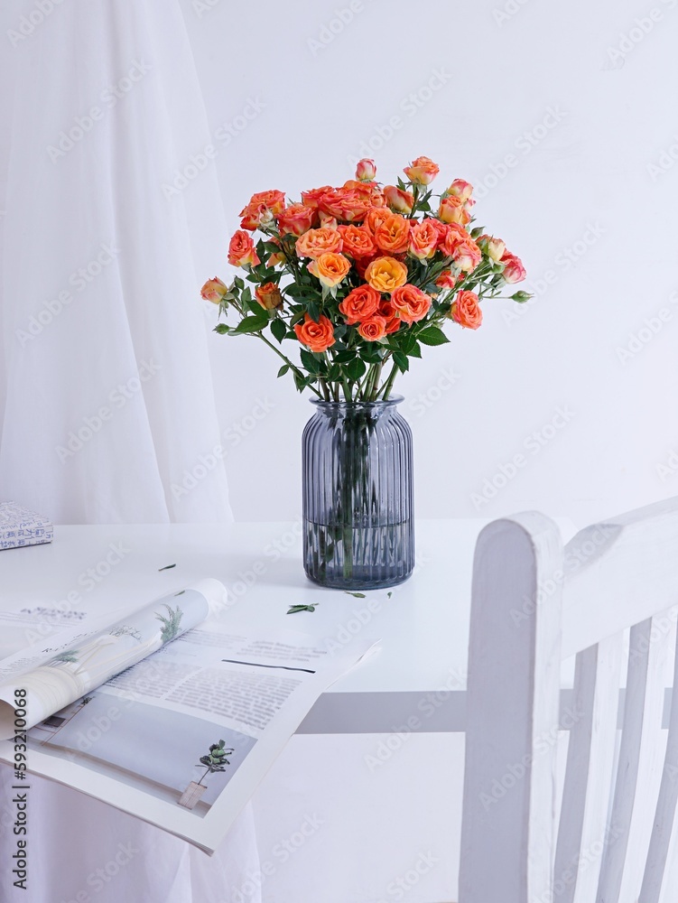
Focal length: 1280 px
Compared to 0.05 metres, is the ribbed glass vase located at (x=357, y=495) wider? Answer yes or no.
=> Yes
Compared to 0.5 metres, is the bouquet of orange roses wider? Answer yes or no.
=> No
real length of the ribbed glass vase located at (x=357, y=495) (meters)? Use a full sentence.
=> The true length of the ribbed glass vase located at (x=357, y=495), not its pixel size, is 0.22 metres.
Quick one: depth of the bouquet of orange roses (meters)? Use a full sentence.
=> The z-distance from the camera to the bouquet of orange roses is 1.41 metres.
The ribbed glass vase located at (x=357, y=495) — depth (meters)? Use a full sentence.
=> Relative to the camera, the ribbed glass vase located at (x=357, y=495) sits at a depth of 1.48 metres.
